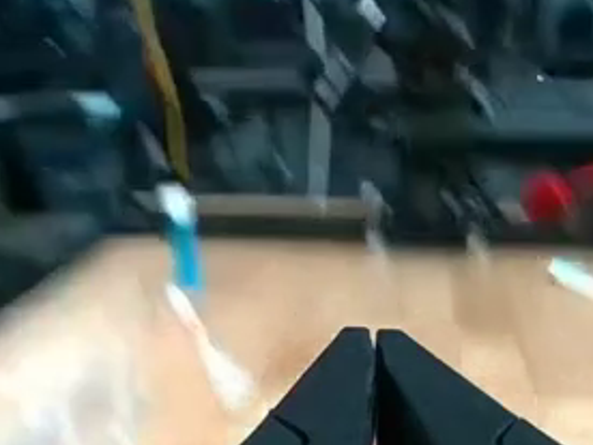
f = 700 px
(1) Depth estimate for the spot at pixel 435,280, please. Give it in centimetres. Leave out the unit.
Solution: 66.9
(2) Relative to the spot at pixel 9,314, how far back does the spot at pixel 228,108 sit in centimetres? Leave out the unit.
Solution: 66.1
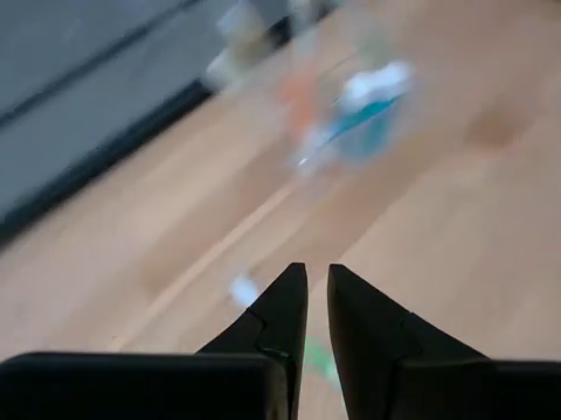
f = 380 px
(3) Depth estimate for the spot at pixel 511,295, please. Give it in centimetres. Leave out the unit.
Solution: 33.7
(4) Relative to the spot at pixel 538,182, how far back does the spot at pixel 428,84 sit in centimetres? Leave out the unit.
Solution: 6.7
